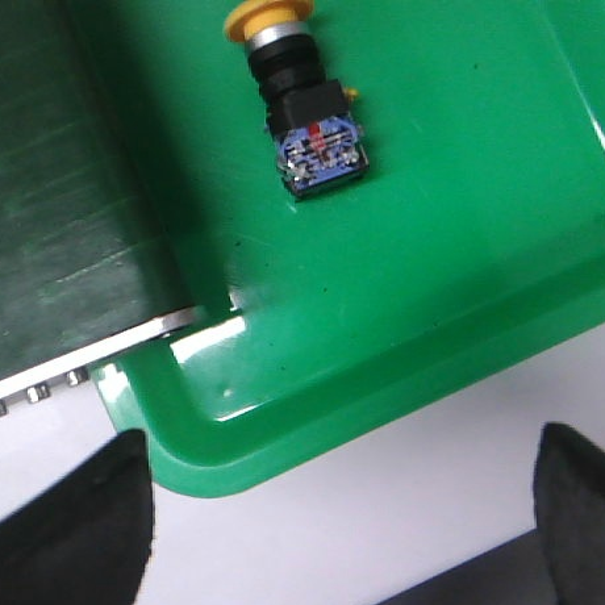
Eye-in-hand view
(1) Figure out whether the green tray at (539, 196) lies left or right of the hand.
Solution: right
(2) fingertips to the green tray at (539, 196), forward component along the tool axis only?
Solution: roughly 19.1 cm
